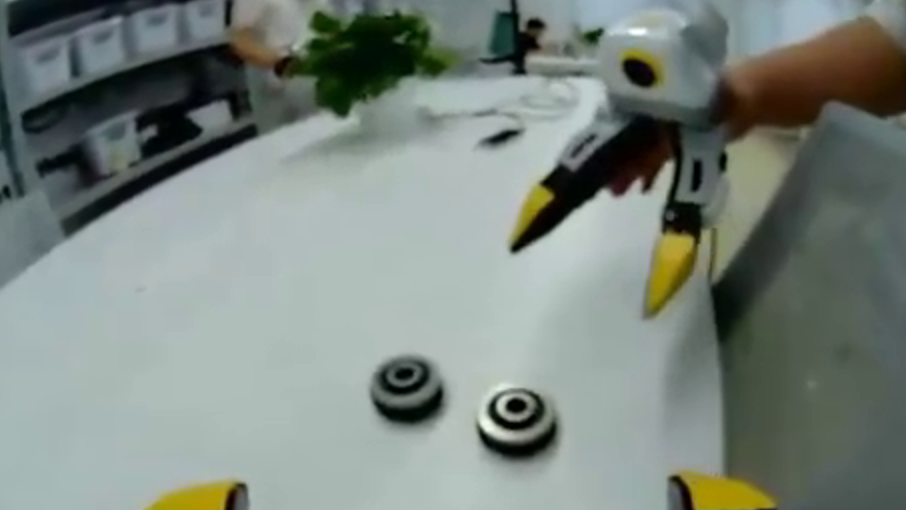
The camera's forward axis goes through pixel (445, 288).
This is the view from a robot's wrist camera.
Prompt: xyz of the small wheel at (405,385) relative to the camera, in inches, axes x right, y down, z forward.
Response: (-1.0, 2.1, 9.3)

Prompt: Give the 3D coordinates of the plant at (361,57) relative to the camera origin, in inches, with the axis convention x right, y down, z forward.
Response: (-7.1, -18.3, 29.5)

